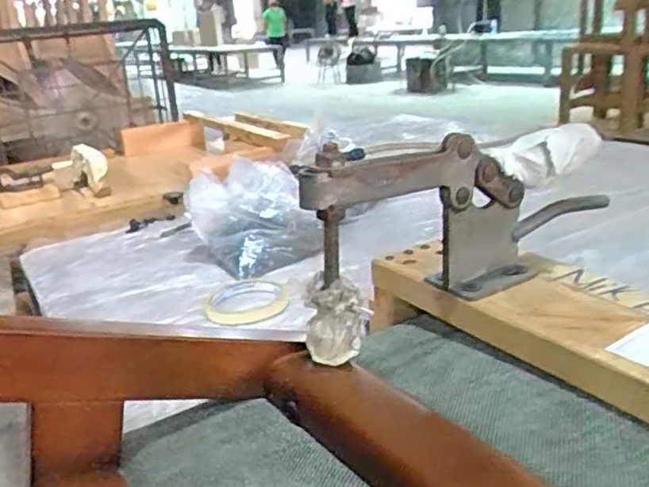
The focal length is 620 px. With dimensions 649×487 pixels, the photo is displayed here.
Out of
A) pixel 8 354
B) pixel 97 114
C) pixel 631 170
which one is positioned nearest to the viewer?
pixel 8 354

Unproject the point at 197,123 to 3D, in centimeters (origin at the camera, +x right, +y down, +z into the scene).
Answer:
(-31.7, -30.0, 153.7)

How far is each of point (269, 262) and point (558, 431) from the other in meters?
0.484

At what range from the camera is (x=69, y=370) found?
1.076 feet

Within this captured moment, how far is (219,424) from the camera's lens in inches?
14.55

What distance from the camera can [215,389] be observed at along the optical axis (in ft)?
1.229

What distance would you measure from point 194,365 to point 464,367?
0.171 meters

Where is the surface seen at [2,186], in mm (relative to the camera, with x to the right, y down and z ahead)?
(-599, -106, 1148)

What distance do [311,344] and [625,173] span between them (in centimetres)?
91.4

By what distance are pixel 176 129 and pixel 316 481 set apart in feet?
4.337

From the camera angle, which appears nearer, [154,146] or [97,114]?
[154,146]

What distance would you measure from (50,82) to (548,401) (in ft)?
8.291

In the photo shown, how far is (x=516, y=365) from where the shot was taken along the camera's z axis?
0.388m

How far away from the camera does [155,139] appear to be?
1493mm

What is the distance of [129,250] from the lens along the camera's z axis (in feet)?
2.999

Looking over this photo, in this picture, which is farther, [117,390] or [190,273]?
[190,273]

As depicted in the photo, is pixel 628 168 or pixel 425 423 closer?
pixel 425 423

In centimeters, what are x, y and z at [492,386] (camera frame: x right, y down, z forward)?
(10.1, 8.6, 37.3)

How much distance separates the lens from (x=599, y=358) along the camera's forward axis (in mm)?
340

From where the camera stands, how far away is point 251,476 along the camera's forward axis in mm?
315

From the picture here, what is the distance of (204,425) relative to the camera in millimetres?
372

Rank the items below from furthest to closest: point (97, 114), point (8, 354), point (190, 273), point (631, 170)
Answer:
point (97, 114)
point (631, 170)
point (190, 273)
point (8, 354)

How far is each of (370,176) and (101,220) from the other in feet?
2.478
